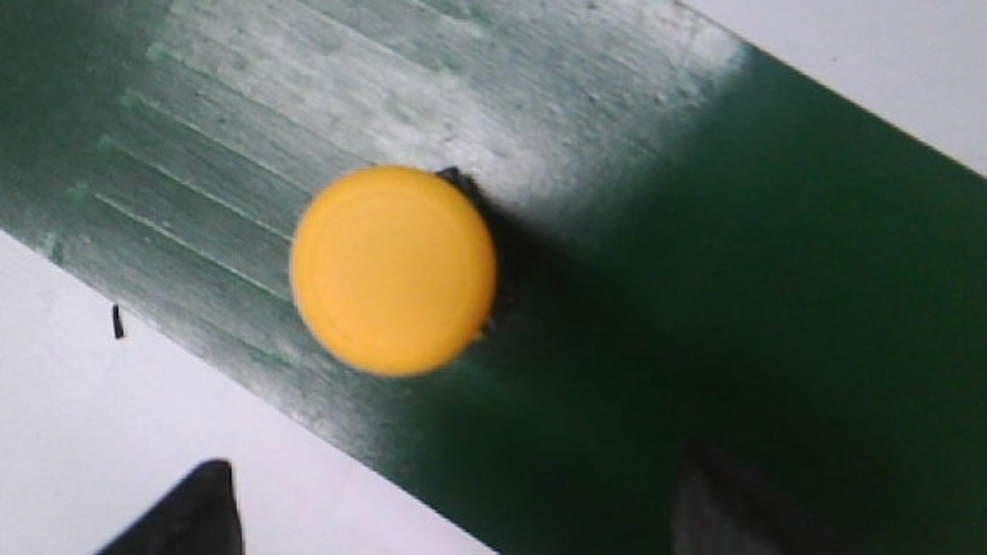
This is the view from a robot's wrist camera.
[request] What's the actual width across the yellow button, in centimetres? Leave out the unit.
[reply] 3.7
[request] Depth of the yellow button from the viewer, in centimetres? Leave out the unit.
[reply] 15.1
